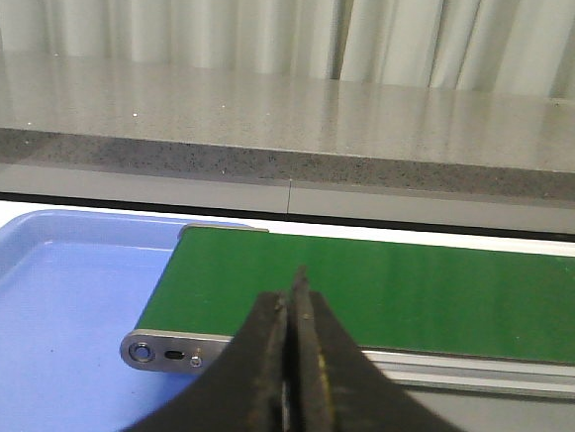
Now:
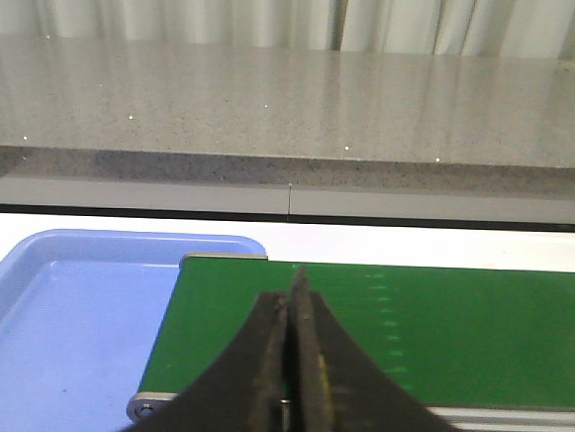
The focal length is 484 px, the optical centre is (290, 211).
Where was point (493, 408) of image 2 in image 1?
[501, 364]
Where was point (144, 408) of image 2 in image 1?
[140, 347]
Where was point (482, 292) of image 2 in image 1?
[485, 269]
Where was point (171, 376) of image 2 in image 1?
[168, 320]
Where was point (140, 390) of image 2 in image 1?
[136, 328]
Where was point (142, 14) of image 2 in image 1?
[149, 37]
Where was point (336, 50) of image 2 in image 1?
[336, 79]
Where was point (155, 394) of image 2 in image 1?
[152, 331]
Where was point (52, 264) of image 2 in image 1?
[46, 243]
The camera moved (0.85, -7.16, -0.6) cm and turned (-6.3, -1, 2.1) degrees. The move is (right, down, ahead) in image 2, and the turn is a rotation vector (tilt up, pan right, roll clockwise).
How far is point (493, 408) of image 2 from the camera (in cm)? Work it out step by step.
Match in image 1: (501, 364)
Lens distortion: small
With the camera's turn undone = (501, 364) rotated by (6.3, 1, -2.1) degrees = (510, 300)
Disparity in y = 300 − 408 = -108 px
Pixels from centre = 300 − 211 = 89 px
Depth = (focal length × move down − pixels from centre × move ahead) ÷ disparity = (484 × (-7.16) − 89 × (-0.6)) ÷ (-108) = (-3465.44 − (-53.4)) ÷ (-108) = -3412.04 ÷ (-108) = 31.6 cm
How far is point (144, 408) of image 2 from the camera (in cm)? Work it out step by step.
Match in image 1: (140, 347)
Lens distortion: small
With the camera's turn undone = (140, 347) rotated by (6.3, 1, -2.1) degrees = (157, 296)
Disparity in y = 296 − 408 = -112 px
Pixels from centre = 296 − 211 = 85 px
Depth = (focal length × move down − pixels from centre × move ahead) ÷ disparity = (484 × (-7.16) − 85 × (-0.6)) ÷ (-112) = (-3465.44 − (-51)) ÷ (-112) = -3414.44 ÷ (-112) = 30.5 cm
